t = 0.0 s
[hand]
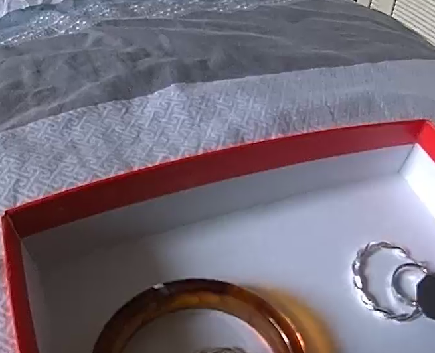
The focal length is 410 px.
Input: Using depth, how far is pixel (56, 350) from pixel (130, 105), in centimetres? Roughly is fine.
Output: Around 15 centimeters, point to point.
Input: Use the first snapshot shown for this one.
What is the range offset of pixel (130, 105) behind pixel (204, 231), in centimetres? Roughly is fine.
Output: Depth difference is 6 centimeters.
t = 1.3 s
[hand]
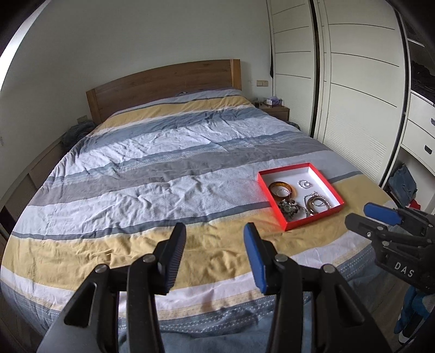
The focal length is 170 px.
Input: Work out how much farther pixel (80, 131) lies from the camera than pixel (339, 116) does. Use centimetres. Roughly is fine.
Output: Approximately 32 centimeters.
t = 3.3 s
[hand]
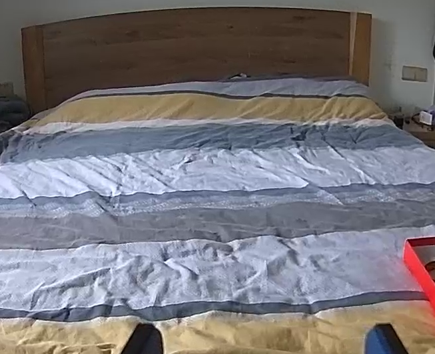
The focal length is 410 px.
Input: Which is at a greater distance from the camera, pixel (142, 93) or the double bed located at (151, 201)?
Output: Probably pixel (142, 93).
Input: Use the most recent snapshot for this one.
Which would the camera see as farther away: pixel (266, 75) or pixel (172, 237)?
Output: Pixel (266, 75) is further.
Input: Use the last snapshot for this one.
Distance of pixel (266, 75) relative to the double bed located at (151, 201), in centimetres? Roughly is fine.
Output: My estimate is 136 centimeters.
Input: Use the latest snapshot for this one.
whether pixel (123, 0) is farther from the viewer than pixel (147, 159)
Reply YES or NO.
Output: YES
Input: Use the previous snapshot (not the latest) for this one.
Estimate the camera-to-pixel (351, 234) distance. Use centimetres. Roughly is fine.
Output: It's 31 centimeters away.
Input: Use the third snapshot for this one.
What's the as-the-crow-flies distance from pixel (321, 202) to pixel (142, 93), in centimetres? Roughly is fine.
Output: Around 115 centimeters.
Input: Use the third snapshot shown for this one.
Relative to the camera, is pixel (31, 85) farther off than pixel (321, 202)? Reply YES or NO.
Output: YES
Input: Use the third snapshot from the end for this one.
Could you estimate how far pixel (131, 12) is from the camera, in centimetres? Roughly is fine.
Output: It's roughly 37 centimeters from the lens.
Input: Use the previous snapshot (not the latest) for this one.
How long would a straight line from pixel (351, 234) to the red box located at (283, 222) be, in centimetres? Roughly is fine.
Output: Straight line: 20 centimeters.
